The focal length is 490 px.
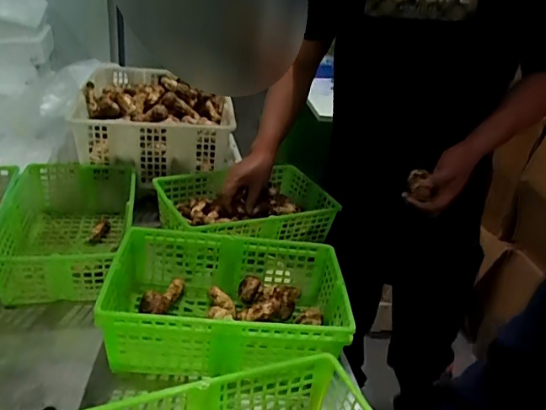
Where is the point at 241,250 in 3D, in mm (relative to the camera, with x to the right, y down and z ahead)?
(-52, 74, 799)

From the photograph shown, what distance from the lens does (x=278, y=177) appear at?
1071 mm

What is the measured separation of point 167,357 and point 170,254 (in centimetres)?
18.8

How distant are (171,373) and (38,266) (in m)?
0.253

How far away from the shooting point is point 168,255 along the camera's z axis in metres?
0.798

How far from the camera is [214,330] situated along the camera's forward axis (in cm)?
62.3

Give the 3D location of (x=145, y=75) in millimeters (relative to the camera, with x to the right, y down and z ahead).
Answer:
(-340, -344, 1299)

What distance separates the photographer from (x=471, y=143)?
0.774 meters

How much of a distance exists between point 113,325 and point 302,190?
21.10 inches

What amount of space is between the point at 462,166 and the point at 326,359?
1.208 ft

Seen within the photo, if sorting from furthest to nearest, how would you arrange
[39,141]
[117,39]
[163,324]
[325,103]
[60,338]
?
[117,39] > [39,141] > [325,103] > [60,338] > [163,324]

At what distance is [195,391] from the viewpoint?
1.848ft

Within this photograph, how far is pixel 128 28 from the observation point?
228.6 centimetres

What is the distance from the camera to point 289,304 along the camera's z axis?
75.3 cm

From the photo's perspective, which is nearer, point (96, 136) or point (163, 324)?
point (163, 324)

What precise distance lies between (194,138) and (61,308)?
41.1 cm

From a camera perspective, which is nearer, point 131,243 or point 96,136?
point 131,243

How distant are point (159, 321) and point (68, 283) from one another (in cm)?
22.2

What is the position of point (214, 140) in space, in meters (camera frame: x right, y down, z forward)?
(-0.120, -0.132, 0.996)

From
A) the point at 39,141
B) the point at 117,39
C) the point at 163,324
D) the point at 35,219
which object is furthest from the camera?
the point at 117,39

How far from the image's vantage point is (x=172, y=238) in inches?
30.79

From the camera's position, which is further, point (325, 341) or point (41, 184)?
point (41, 184)

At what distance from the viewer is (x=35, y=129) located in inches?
73.90
